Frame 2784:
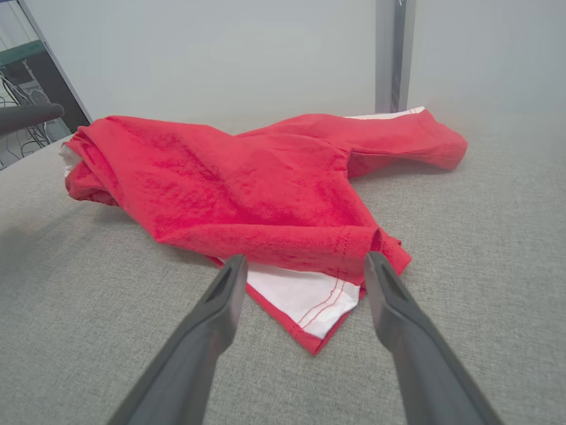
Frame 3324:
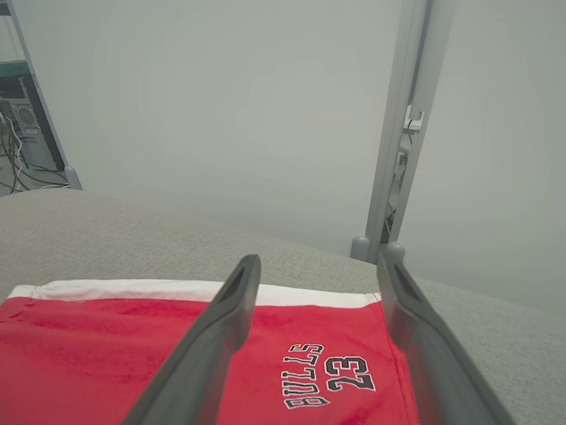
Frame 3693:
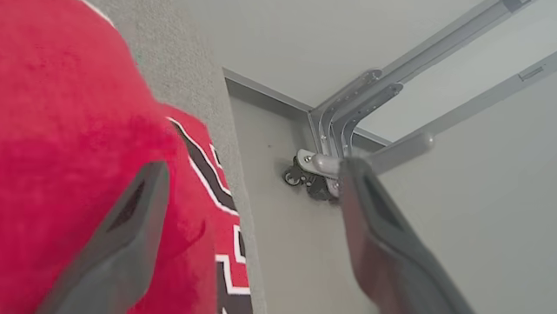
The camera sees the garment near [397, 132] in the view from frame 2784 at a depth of 0.271 m.
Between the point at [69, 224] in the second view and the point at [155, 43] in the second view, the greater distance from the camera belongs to the point at [155, 43] in the second view.
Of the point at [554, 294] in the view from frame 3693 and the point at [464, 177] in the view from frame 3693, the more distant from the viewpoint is the point at [464, 177] in the view from frame 3693.
